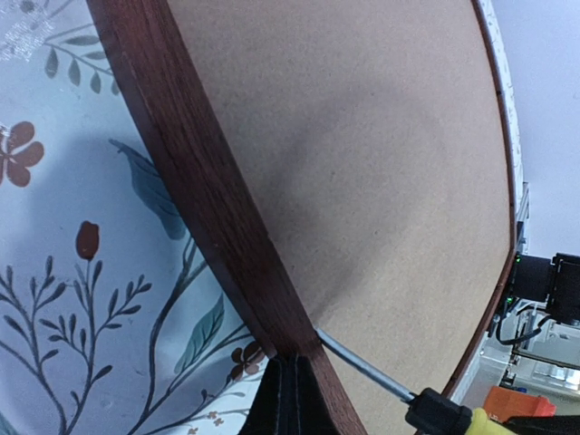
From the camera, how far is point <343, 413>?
About 11.4cm.
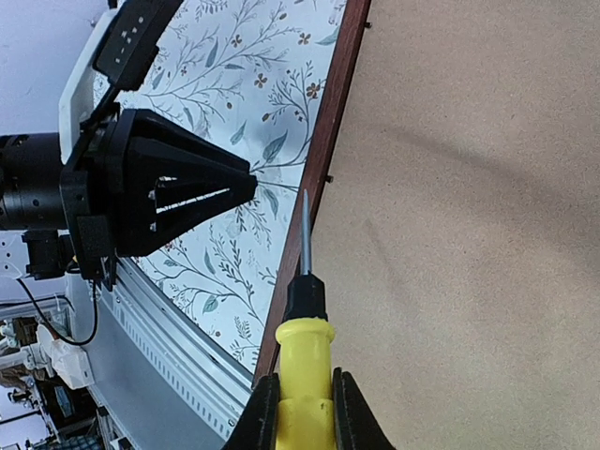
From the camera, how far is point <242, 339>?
About 29.9cm.
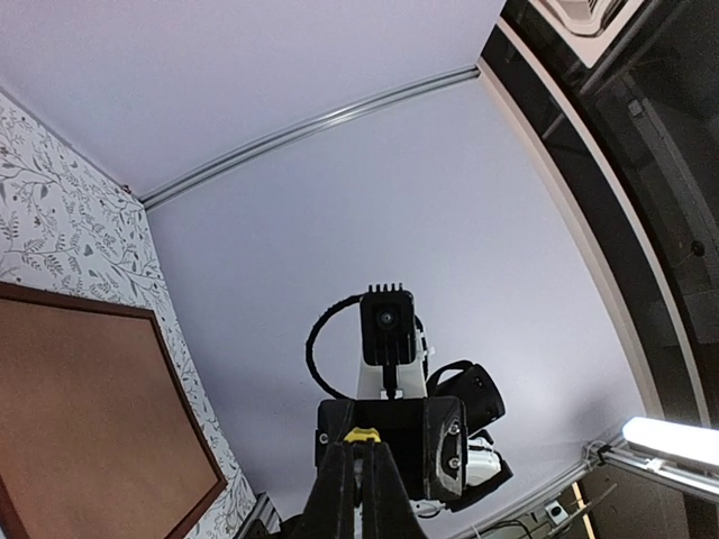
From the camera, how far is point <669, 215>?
About 186.6cm.
